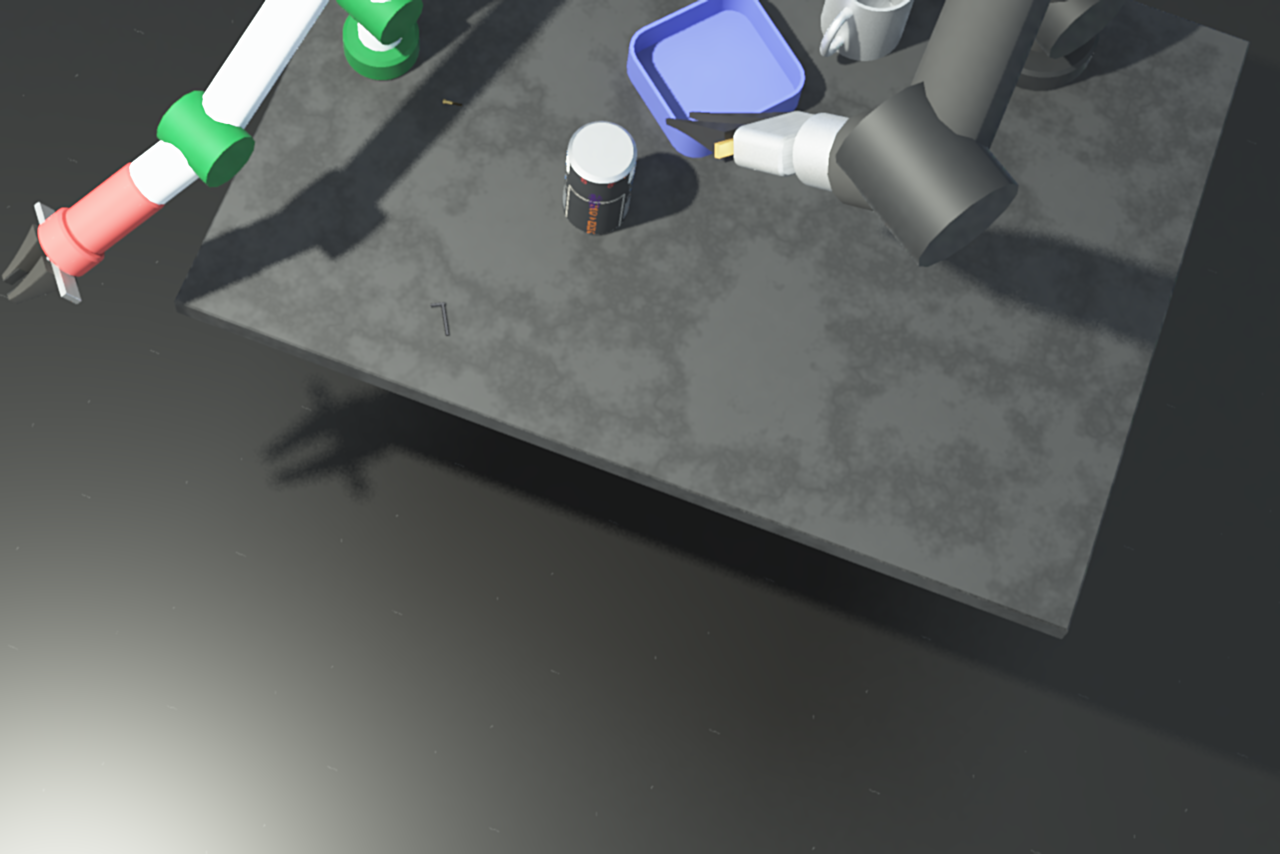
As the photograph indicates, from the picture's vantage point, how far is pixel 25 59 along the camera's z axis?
10.176ft

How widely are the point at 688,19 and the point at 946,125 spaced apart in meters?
0.681

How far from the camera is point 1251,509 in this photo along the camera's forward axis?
3.009m

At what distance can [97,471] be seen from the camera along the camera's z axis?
2914 millimetres

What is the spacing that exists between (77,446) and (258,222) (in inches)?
26.34

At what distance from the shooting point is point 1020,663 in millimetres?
2916

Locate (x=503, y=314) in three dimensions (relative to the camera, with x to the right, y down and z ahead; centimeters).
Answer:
(-13.4, -11.0, 235.8)

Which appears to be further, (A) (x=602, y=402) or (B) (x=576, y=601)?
(B) (x=576, y=601)

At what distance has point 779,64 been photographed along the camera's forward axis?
2.474 m

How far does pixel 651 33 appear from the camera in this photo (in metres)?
2.448

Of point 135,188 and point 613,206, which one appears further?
point 613,206

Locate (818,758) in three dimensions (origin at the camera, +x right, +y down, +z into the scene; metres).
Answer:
(0.211, 0.393, 2.856)

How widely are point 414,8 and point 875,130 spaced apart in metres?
0.682

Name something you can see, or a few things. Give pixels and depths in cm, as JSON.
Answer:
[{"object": "can", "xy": [599, 177], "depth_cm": 228.3}, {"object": "tray", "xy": [713, 65], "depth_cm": 246.9}]

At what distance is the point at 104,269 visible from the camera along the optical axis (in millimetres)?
3007

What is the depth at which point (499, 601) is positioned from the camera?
289.5 cm

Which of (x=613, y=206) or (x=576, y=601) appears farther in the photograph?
(x=576, y=601)

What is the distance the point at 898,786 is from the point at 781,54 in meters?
0.911
